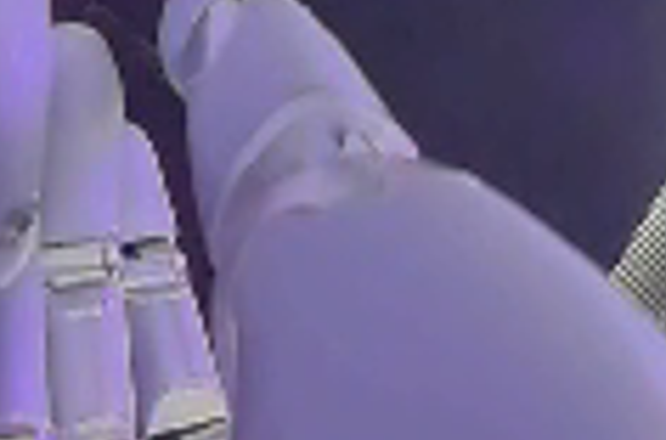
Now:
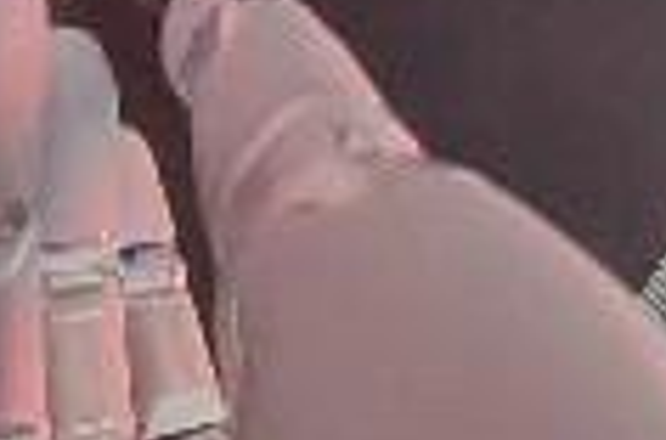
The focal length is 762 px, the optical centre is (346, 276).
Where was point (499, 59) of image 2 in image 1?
[452, 62]
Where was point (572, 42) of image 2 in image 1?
[525, 44]
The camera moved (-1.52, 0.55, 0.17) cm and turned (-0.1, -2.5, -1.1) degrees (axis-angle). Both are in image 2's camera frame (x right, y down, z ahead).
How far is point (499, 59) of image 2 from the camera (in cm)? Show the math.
Match in image 1: (452, 62)
Lens distortion: too large to triangulate
Depth ~ 108.4 cm
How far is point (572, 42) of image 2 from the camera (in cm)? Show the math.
Match in image 1: (525, 44)
Lens distortion: too large to triangulate
Depth ~ 108.2 cm
